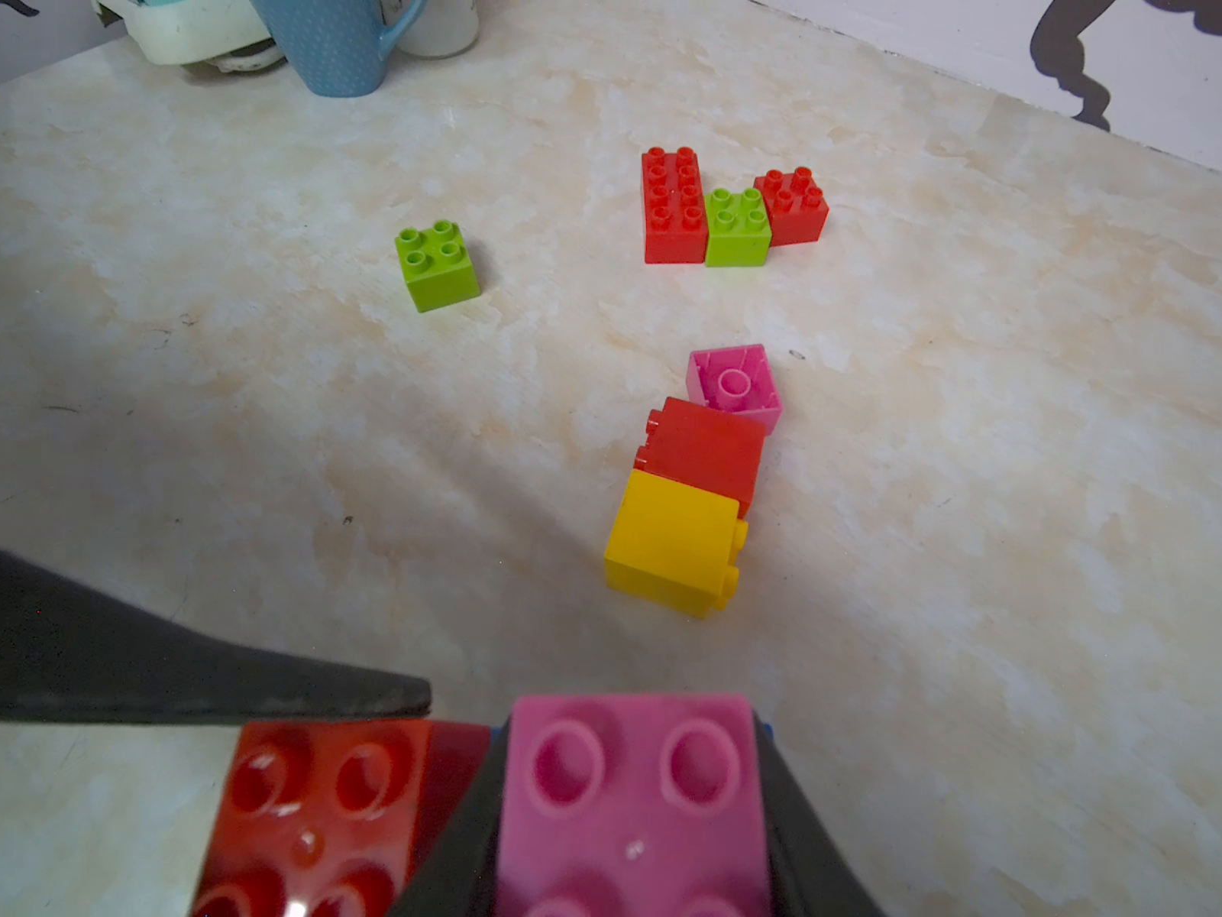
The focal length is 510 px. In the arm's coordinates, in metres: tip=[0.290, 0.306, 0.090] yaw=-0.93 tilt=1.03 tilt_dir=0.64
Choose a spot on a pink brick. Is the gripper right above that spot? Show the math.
Pink brick: at (635, 800)
Spot straight below the gripper: (636, 734)
Gap right in the image ≈ -0.001 m
Gap up in the image ≈ -0.009 m
Image right, in the arm's axes = (cos(yaw), sin(yaw)) = (cos(-0.93), sin(-0.93)) = (0.598, -0.802)
Image up, in the arm's axes = (-sin(yaw), cos(yaw)) = (0.802, 0.598)
Move = gap right × image right + gap up × image up = -0.001 × (0.598, -0.802) + (-0.009) × (0.802, 0.598) = (-0.008, -0.005) m
Target = tip + move = (0.290, 0.306) + (-0.008, -0.005) = (0.282, 0.301) m
Length of the move = √((-0.008)² + (-0.005)²) = 0.009 m
Lined up (within 0.02 m)? 0.009 < 0.02, so yes
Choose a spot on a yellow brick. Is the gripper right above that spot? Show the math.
Yellow brick: at (669, 540)
Spot straight below the gripper: (636, 734)
Gap right in the image ≈ 0.011 m
Gap up in the image ≈ 0.057 m
Image right, in the arm's axes = (cos(yaw), sin(yaw)) = (cos(-0.93), sin(-0.93)) = (0.598, -0.802)
Image up, in the arm's axes = (-sin(yaw), cos(yaw)) = (0.802, 0.598)
Move = gap right × image right + gap up × image up = 0.011 × (0.598, -0.802) + 0.057 × (0.802, 0.598) = (0.052, 0.025) m
Target = tip + move = (0.290, 0.306) + (0.052, 0.025) = (0.342, 0.331) m
Length of the move = √(0.052² + 0.025²) = 0.058 m
Lined up (within 0.02 m)? 0.058 ≥ 0.02, so no
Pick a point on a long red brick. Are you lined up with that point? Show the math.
Long red brick: at (669, 208)
Spot straight below the gripper: (636, 734)
Gap right in the image ≈ 0.015 m
Gap up in the image ≈ 0.233 m
Image right, in the arm's axes = (cos(yaw), sin(yaw)) = (cos(-0.93), sin(-0.93)) = (0.598, -0.802)
Image up, in the arm's axes = (-sin(yaw), cos(yaw)) = (0.802, 0.598)
Move = gap right × image right + gap up × image up = 0.015 × (0.598, -0.802) + 0.233 × (0.802, 0.598) = (0.196, 0.127) m
Target = tip + move = (0.290, 0.306) + (0.196, 0.127) = (0.486, 0.433) m
Length of the move = √(0.196² + 0.127²) = 0.234 m
Lined up (within 0.02 m)? 0.234 ≥ 0.02, so no
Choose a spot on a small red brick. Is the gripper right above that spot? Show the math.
Small red brick: at (791, 208)
Spot straight below the gripper: (636, 734)
Gap right in the image ≈ 0.080 m
Gap up in the image ≈ 0.235 m
Image right, in the arm's axes = (cos(yaw), sin(yaw)) = (cos(-0.93), sin(-0.93)) = (0.598, -0.802)
Image up, in the arm's axes = (-sin(yaw), cos(yaw)) = (0.802, 0.598)
Move = gap right × image right + gap up × image up = 0.080 × (0.598, -0.802) + 0.235 × (0.802, 0.598) = (0.236, 0.076) m
Target = tip + move = (0.290, 0.306) + (0.236, 0.076) = (0.526, 0.382) m
Length of the move = √(0.236² + 0.076²) = 0.248 m
Lined up (within 0.02 m)? 0.248 ≥ 0.02, so no
